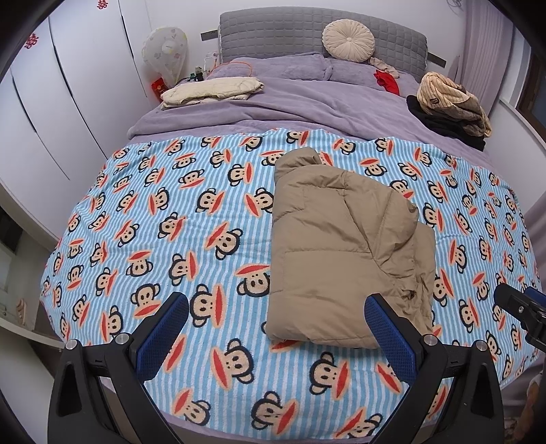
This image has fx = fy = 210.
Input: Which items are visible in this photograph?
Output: A bed with a padded headboard, bedding, a patterned blanket, a round cushion, trousers, other folded garments, a white fan, a curtain and dark gripper fingers are visible.
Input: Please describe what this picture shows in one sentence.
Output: The picture shows a high view of a bedroom in which brown trousers lie on a blue and white striped blanket with an animal print, with dark gripper fingers visible in the foreground.
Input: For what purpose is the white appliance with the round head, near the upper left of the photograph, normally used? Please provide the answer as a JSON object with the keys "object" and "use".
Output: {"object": "fan", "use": "circulating air to cool a room"}
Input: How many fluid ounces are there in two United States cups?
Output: Two United States cups contain 16 fluid ounces.
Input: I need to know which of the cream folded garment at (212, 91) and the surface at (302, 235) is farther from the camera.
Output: The more distant is the cream folded garment at (212, 91).
